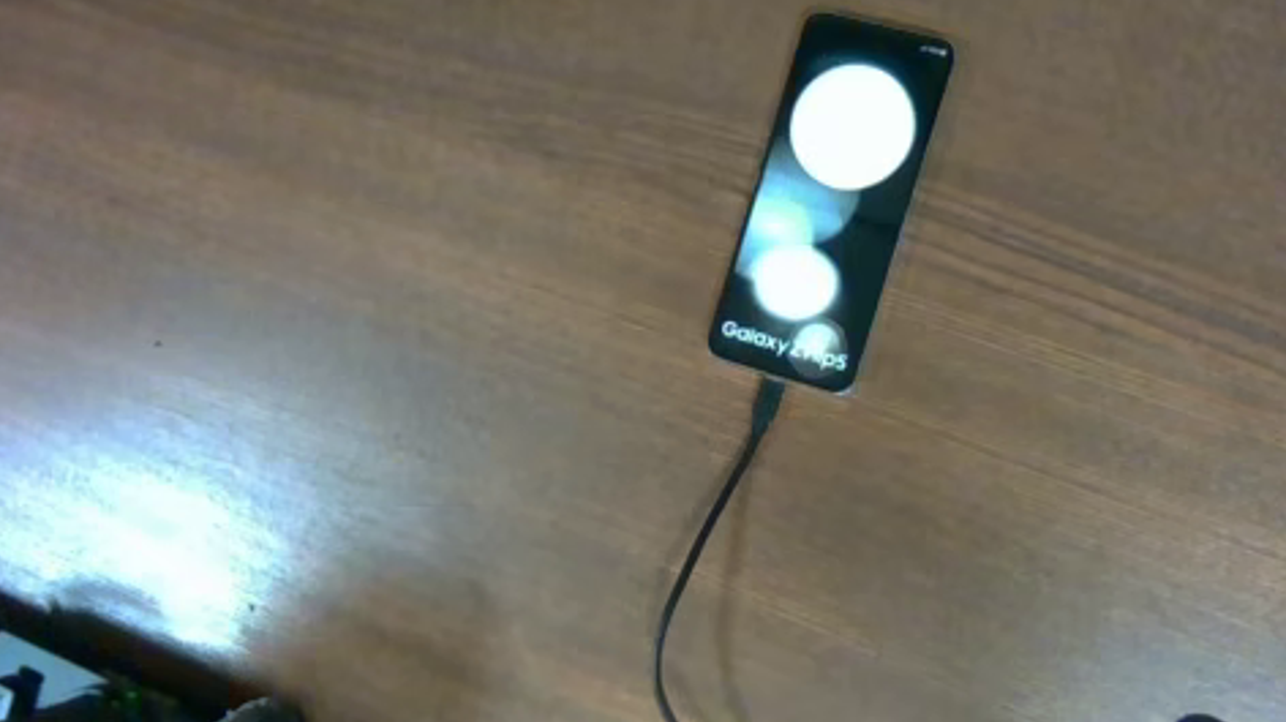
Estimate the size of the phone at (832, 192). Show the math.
Real span: about 16.8 cm
Edge pixels: (776, 373), (884, 25)
Span in pixels = sqrt((884 - 776)^2 + (373 - 25)^2) = 364 px
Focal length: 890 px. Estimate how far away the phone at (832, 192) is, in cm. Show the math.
Depth = focal length * real span / span in pixels = 890 * 16.8 / 364 = 41.1 cm
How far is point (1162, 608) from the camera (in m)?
0.381
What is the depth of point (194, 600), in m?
0.460
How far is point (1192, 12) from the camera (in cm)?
38.5
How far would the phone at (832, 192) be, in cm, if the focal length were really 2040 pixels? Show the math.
Depth = focal length * real span / span in pixels = 2040 * 16.8 / 364 = 94.2 cm
